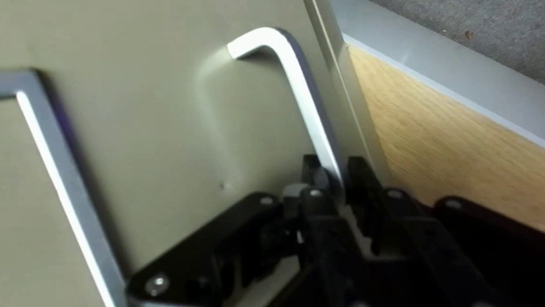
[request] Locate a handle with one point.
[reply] (306, 101)
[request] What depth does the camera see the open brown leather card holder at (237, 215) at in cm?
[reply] This photo doesn't show any open brown leather card holder.
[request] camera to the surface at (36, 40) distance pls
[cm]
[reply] 13.2 centimetres
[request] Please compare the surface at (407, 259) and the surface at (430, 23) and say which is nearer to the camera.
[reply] the surface at (407, 259)
